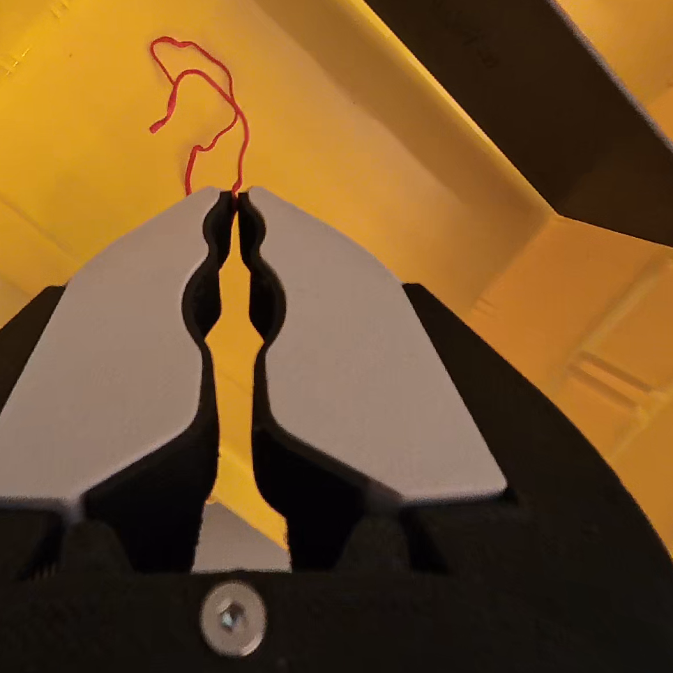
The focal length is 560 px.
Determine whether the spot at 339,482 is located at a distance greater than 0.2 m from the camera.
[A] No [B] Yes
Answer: A
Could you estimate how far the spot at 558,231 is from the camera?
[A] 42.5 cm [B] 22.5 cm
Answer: B
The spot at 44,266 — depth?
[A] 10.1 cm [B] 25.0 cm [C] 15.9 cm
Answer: C
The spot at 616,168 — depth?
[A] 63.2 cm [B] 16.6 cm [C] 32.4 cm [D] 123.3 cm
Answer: B
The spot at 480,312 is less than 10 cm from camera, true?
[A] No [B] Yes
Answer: A
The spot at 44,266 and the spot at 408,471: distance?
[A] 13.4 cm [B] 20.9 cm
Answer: A
